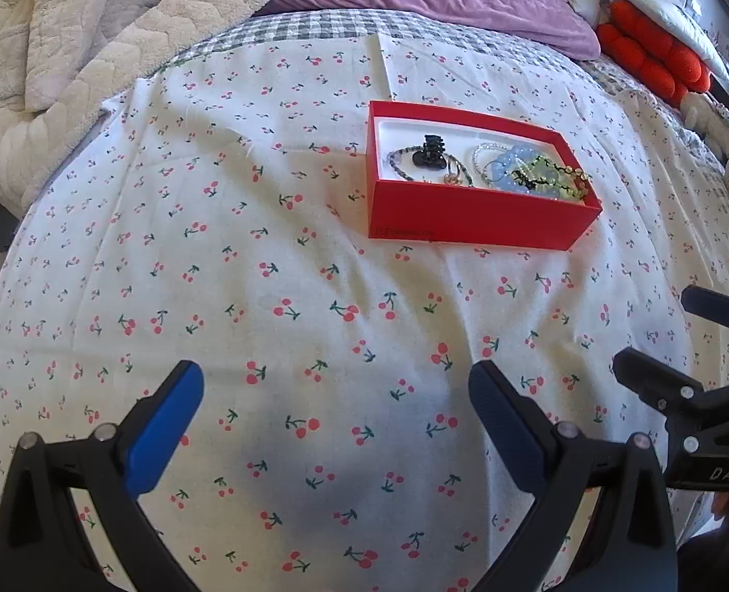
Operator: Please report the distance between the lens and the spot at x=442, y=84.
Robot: 300 mm.
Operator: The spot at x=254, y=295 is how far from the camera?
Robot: 188 mm.
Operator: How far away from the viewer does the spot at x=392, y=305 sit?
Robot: 197 mm.
